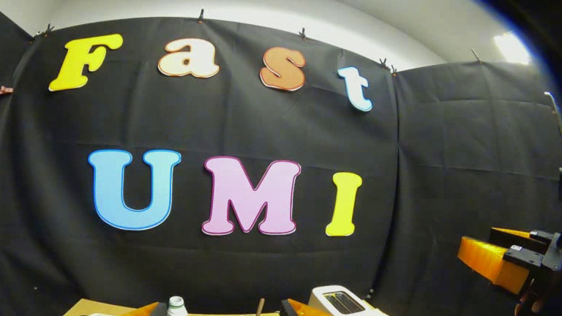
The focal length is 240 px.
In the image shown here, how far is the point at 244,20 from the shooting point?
3.150ft

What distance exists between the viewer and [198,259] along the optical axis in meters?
0.705

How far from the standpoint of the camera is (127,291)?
583mm

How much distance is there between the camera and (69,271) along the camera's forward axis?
1.643 ft

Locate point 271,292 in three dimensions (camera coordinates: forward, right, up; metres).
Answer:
(0.769, -0.009, -0.584)

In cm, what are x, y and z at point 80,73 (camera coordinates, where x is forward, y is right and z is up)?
(64.6, -76.0, 45.7)

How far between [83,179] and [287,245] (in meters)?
0.808

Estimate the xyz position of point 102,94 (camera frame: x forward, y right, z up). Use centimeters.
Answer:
(67.1, -63.9, 31.4)

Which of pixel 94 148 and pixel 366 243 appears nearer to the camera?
pixel 94 148

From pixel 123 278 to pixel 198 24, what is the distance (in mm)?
1229

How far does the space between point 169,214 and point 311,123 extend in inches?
25.96

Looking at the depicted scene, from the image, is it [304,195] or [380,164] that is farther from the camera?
[380,164]

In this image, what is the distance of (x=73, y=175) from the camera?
59.0cm

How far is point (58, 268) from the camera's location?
48.2 cm

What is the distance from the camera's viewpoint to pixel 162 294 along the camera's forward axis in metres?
0.632

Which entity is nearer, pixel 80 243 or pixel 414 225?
pixel 80 243

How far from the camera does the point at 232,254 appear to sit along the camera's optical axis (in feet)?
2.445

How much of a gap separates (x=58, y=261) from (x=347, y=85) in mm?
1495

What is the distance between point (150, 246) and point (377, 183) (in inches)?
38.37

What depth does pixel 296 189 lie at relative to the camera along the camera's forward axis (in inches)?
33.83

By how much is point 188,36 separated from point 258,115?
1.637 feet
